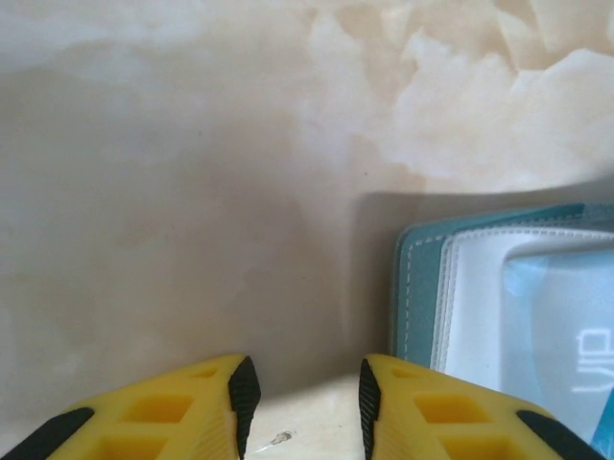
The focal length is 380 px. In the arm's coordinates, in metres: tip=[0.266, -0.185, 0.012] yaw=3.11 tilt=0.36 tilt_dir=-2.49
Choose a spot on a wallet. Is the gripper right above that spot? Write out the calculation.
Wallet: pixel (504, 294)
Going straight down, the gripper lands at: (302, 367)
Error right in the image ≈ 0.051 m
Error up in the image ≈ 0.018 m
Image right, in the arm's axes = (cos(yaw), sin(yaw)) = (cos(3.11), sin(3.11)) = (-1.000, 0.032)
Image up, in the arm's axes = (-sin(yaw), cos(yaw)) = (-0.032, -1.000)
Move = error right · image right + error up · image up = 0.051 · (-1.000, 0.032) + 0.018 · (-0.032, -1.000) = (-0.052, -0.016) m
Goal = tip + move = (0.266, -0.185) + (-0.052, -0.016) = (0.214, -0.201) m
Distance to move = √((-0.052)² + (-0.016)²) = 0.054 m
Lined up (within 0.02 m)? 0.054 ≥ 0.02, so no
